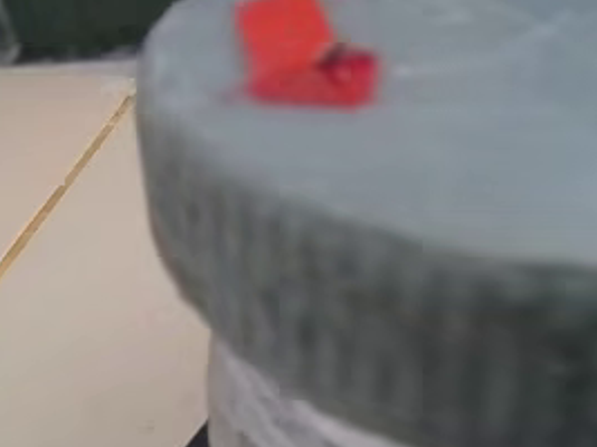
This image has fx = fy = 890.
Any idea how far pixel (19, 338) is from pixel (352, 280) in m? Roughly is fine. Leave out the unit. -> 0.36
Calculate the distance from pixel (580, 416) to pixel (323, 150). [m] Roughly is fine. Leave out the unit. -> 0.02
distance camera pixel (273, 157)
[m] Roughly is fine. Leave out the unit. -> 0.06
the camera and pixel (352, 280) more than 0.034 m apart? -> yes
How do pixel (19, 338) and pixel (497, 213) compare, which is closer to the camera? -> pixel (497, 213)
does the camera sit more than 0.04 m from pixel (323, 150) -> yes
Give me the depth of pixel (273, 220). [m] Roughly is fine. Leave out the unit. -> 0.05
